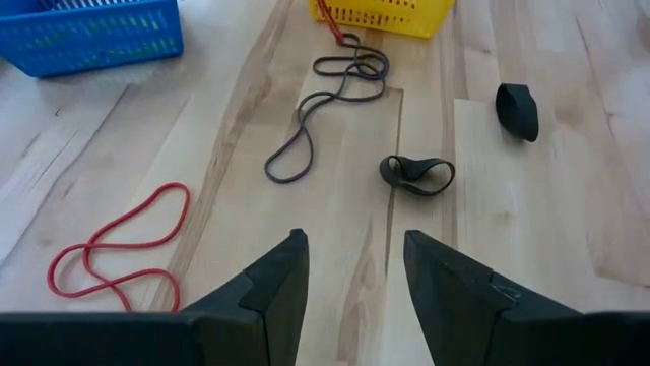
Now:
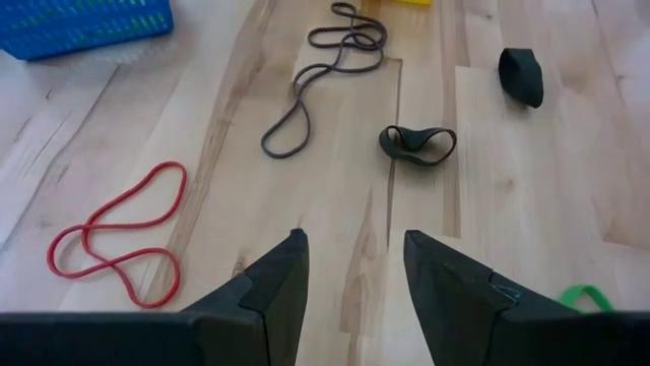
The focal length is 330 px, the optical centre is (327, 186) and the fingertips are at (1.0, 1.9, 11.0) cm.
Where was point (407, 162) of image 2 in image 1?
[406, 191]
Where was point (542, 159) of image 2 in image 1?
[538, 192]
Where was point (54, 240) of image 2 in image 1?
[55, 258]
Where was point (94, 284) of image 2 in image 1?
[94, 303]
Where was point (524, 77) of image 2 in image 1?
[520, 112]
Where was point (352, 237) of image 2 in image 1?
[351, 264]
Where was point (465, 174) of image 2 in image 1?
[463, 205]
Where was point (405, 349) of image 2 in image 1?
out of view
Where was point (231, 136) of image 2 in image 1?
[235, 160]
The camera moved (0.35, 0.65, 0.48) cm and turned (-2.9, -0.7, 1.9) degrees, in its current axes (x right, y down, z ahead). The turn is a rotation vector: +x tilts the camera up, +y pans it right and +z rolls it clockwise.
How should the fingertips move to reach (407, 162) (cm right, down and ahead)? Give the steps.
Same point in image 1: (406, 191)
Lens distortion: small
With the camera's turn undone = (406, 191) rotated by (2.9, 0.7, -1.9) degrees = (410, 172)
Disparity in y = 172 - 162 = 10 px
Pixels from centre = 172 - 186 = -14 px
Depth = (focal length · move down - pixels from centre · move ahead) / disparity = (330 · 0.65 - (-14) · 0.48) / 10 = (214.5 - (-6.72)) / 10 = 221.22 / 10 = 22.1 cm
Right of the camera = (x - centre x) · depth / focal length = (407 - 327) · 22.1 / 330 = 5.4 cm
Down from the camera = (y - centre y) · depth / focal length = (162 - 186) · 22.1 / 330 = -1.6 cm
From the fingertips = (right, down, depth) - fingertips = (5.4, -1.6, 22.1) - (1.0, 1.9, 11.0) = (4.4, -3.5, 11.1) cm
Between the fingers? no
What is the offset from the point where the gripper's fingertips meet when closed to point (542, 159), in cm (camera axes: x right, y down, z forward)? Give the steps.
Same point in image 1: (538, 192)
Lens distortion: small
With the camera's turn undone = (538, 192) rotated by (2.9, 0.7, -1.9) degrees = (544, 168)
Disparity in y = 168 - 159 = 9 px, too small to triangulate
Estimated depth ≈ 22.9 cm
Right of the camera ≈ 15.1 cm
Down from the camera ≈ -1.9 cm
From the fingertips = (right, down, depth) - fingertips = (15.1, -1.9, 22.9) - (1.0, 1.9, 11.0) = (14.1, -3.8, 11.9) cm
Between the fingers? no
